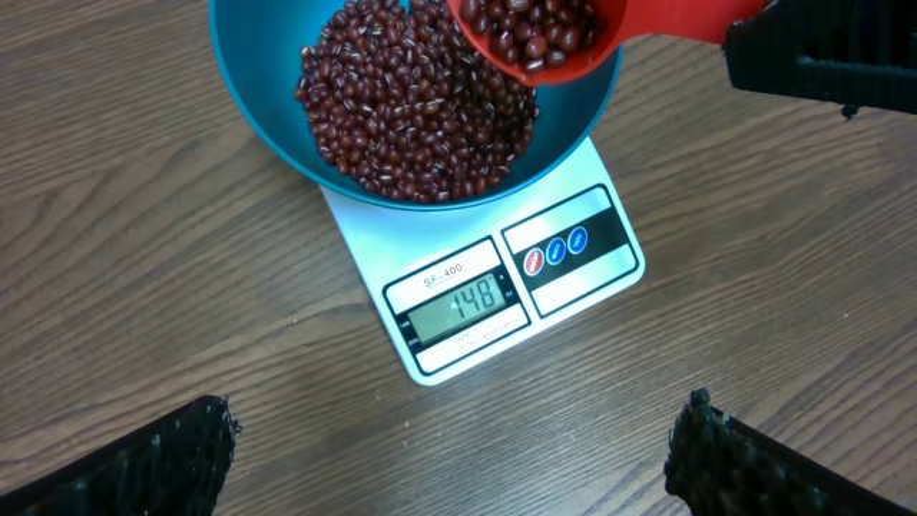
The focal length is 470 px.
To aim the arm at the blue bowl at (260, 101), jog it 8.4 centimetres left and 4.6 centimetres up.
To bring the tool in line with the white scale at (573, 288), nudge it right.
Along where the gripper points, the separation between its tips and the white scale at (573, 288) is 16.3 centimetres.
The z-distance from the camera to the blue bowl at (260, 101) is 19.5 centimetres.
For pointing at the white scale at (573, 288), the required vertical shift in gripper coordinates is down.
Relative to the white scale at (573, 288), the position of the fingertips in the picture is lower.
